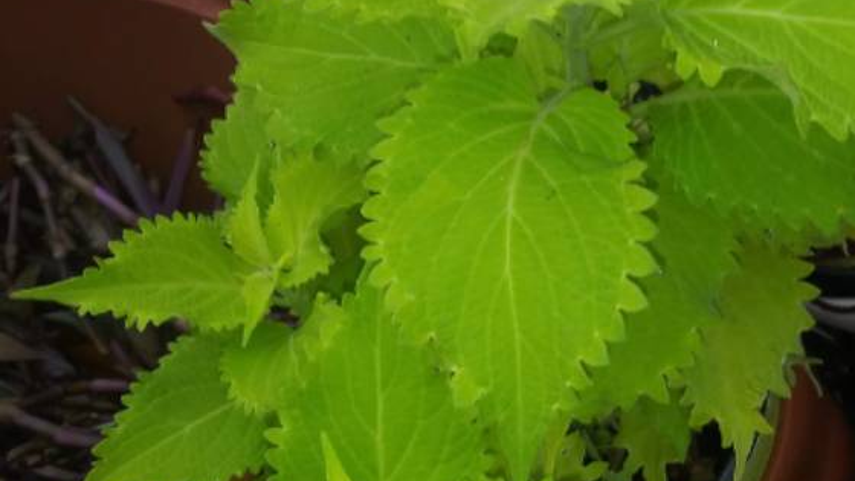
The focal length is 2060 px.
The length of the chartreuse green leaf located at 510,238 is about 0.107 m.
The estimated depth of the terracotta pot located at 808,461 from the camera is 0.734 m.
Width-wise, the chartreuse green leaf located at 510,238 comes in at 0.071 m.
Relative to the camera, the chartreuse green leaf located at 510,238 sits at a depth of 0.520 m.
The green stem located at 576,45 appears at a camera distance of 0.555 m.
